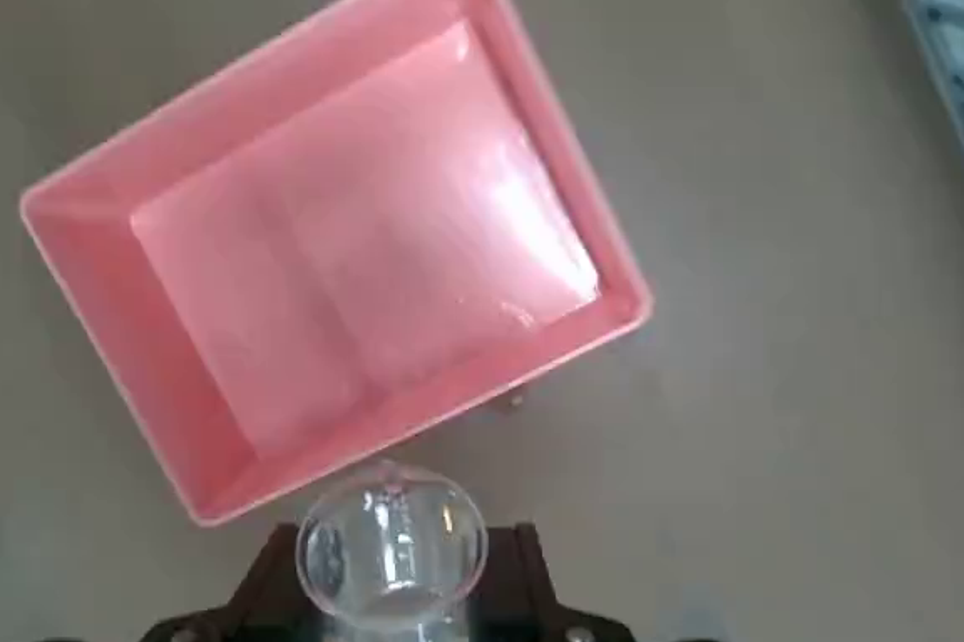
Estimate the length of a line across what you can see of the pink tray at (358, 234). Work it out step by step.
Actual size ≈ 24.1 cm
Edges: (243, 59), (424, 427)
Size in the image = √((424 - 243)² + (427 - 59)²) = 410 px
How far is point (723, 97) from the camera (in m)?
0.450
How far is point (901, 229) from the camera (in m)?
0.454
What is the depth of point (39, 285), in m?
0.514
